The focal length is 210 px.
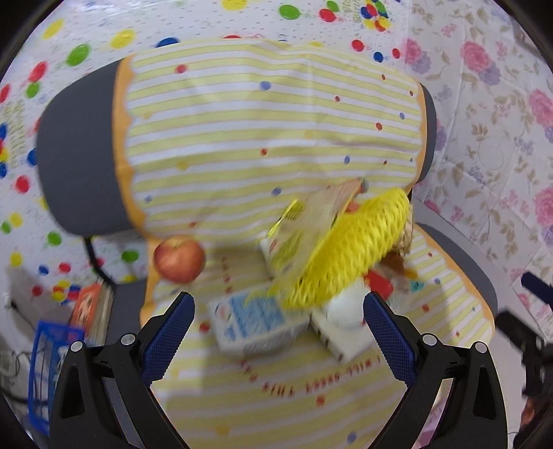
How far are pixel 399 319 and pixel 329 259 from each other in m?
0.113

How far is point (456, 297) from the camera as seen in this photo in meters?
0.278

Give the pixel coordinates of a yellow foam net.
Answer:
(349,249)

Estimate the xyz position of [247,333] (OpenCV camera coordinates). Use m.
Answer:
(-0.034, 0.107, 0.214)

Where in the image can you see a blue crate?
(52, 360)

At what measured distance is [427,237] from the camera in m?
0.405

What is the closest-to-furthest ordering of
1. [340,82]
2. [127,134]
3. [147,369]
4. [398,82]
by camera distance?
1. [147,369]
2. [127,134]
3. [340,82]
4. [398,82]

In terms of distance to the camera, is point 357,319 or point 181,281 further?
point 181,281

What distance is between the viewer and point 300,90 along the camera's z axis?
0.829 ft

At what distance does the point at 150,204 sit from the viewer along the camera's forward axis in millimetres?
268

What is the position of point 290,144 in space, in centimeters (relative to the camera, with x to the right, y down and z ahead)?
(1.7, -12.9, 28.4)

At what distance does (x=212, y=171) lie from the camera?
0.267 metres

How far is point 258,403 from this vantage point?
176 millimetres

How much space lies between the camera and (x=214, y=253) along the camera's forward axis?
355 mm

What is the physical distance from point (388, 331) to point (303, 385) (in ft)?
0.539

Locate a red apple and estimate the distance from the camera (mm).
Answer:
(180,258), 281 mm

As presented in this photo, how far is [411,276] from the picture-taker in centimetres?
32.5

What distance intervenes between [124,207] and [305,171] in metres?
0.284

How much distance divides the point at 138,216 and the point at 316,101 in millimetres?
317

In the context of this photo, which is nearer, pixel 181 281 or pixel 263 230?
pixel 181 281
